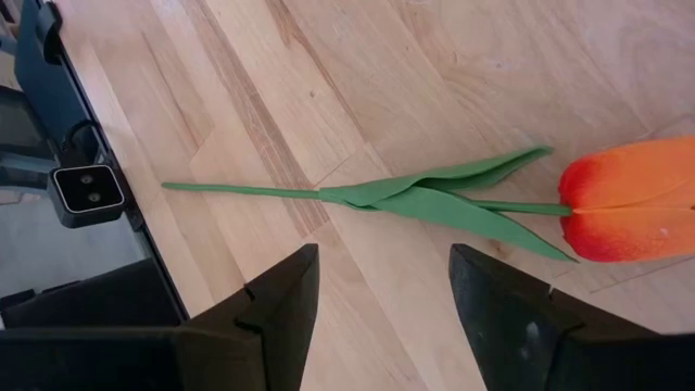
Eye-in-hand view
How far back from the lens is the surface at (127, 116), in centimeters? 30.6 centimeters
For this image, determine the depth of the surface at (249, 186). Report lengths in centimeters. 23.6 centimeters
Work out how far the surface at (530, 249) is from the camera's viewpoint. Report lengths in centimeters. 14.2 centimeters
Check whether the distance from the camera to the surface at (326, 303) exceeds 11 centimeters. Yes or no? yes
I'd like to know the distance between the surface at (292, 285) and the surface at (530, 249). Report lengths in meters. 0.108 meters
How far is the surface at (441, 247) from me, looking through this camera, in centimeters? 17.1 centimeters
